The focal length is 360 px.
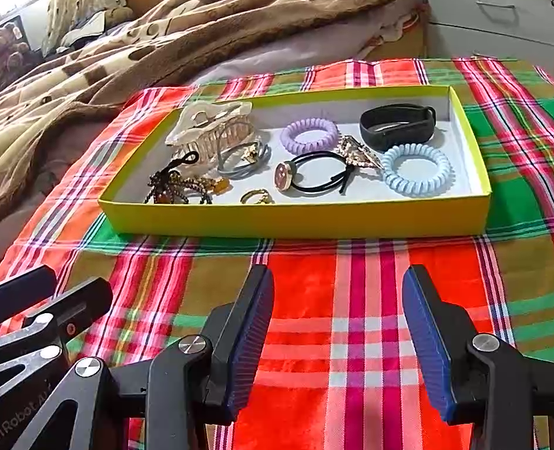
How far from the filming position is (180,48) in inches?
24.11

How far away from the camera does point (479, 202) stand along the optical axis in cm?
17.8

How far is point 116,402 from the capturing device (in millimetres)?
74

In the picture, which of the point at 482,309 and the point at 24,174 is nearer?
the point at 482,309

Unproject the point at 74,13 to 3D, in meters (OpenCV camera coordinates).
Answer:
(-1.491, -1.379, 1.920)

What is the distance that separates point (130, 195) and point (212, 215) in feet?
0.37

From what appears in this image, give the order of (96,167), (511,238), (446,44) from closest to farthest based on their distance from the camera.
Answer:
(511,238)
(96,167)
(446,44)

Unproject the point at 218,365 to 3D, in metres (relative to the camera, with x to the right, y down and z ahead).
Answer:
(-0.014, 0.033, 0.079)

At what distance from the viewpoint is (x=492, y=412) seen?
0.174ft

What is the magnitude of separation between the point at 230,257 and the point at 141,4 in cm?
244.6

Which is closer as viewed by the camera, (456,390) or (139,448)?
(456,390)

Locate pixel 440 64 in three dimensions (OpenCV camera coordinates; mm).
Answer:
(191, -189, 367)

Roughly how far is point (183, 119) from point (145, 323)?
186mm

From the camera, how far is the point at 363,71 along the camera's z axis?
0.38 m

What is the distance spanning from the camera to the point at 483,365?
6.7cm

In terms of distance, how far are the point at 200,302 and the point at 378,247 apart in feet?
0.37

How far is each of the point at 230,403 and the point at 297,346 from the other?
11.2cm

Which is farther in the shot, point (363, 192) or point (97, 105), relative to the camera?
point (97, 105)

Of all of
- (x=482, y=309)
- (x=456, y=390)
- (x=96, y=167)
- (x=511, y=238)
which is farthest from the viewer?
(x=96, y=167)

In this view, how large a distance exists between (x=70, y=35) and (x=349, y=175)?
8.146ft

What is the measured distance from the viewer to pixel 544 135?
24.1cm

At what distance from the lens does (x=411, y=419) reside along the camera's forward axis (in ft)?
0.45

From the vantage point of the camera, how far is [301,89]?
38.6 cm
